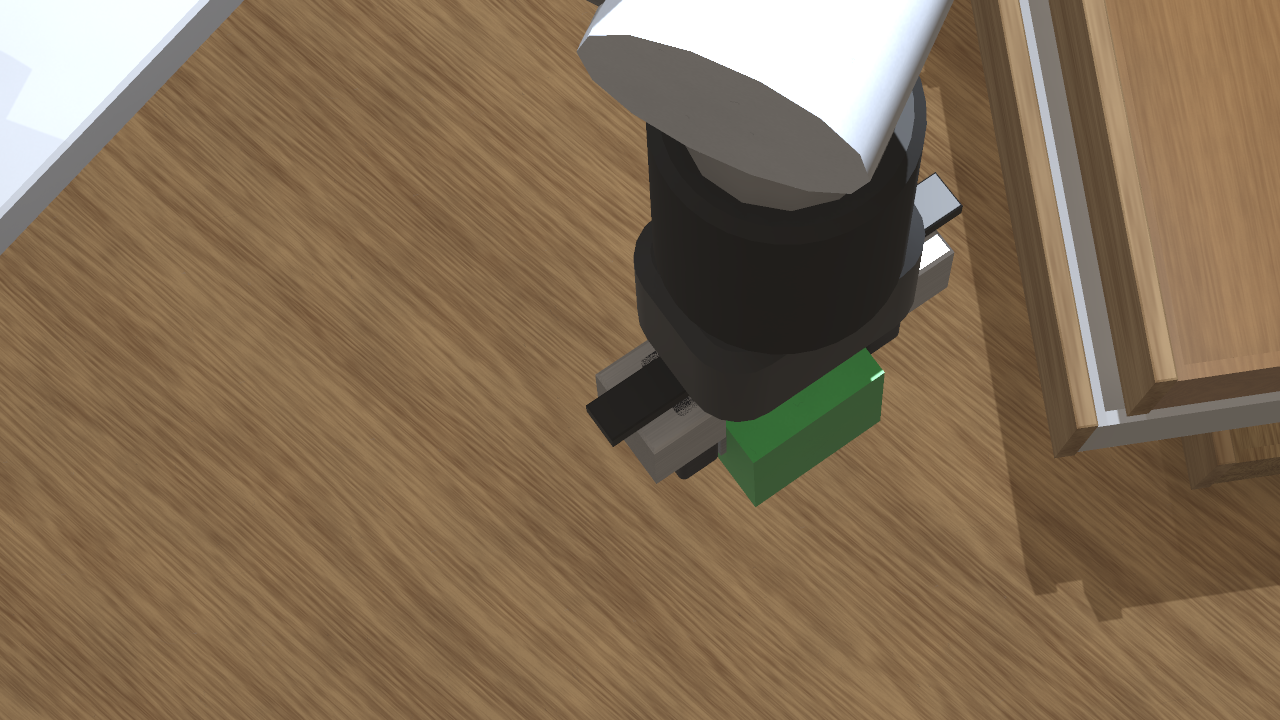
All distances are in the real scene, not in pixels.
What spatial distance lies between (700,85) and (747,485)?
279mm

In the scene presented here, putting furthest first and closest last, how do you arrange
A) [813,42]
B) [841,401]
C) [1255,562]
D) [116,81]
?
1. [1255,562]
2. [116,81]
3. [841,401]
4. [813,42]

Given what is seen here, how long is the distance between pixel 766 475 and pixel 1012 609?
1088 mm

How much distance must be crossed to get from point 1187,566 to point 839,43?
138.2 cm

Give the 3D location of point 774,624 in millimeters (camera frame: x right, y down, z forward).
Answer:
(87, 171, 1890)

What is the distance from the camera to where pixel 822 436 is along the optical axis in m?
0.834

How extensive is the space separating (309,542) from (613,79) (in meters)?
1.327

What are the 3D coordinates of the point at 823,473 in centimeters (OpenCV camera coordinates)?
(12.0, 7.4, 191.2)

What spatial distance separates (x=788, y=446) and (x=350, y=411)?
112.4 cm

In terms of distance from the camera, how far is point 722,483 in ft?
6.267

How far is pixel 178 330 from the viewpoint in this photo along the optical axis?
76.04 inches

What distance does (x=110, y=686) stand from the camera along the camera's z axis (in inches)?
74.06

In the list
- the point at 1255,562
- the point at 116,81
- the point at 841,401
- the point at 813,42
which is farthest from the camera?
the point at 1255,562

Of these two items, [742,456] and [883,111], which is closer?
[883,111]

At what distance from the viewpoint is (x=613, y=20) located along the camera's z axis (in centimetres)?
57.8

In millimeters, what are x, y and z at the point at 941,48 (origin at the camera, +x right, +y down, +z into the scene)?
(203, -210, 1974)

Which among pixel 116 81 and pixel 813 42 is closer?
pixel 813 42

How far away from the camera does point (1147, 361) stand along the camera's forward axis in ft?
4.964

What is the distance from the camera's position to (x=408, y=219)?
76.68 inches

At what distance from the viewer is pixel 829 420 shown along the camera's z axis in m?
0.824

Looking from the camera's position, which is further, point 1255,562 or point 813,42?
point 1255,562

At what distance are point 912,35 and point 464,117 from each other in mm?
1396

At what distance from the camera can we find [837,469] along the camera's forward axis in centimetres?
191.2
